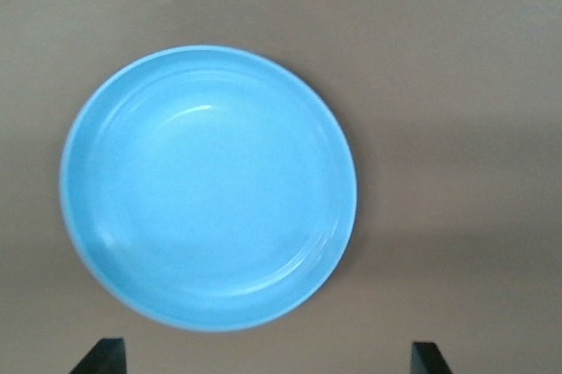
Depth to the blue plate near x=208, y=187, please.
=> roughly 34.2 cm
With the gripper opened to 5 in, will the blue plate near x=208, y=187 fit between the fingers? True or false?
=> false
